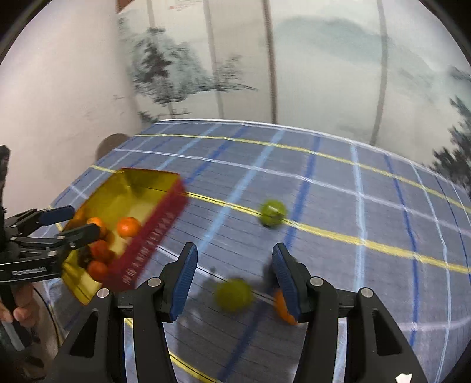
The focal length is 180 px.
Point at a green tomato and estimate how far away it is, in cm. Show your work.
Pixel: (273, 210)
Edges: (273, 199), (273, 226)
Size in pixels = 226 − 199 = 27 px
Actual size ≈ 3.5 cm
Depth = focal length × actual size ÷ size in pixels = 180 × 3.5 ÷ 27 = 23.3 cm
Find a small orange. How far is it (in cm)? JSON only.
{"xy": [103, 232], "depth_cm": 24.9}
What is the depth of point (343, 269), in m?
0.179
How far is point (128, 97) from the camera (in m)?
1.394
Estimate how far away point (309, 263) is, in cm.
19.5
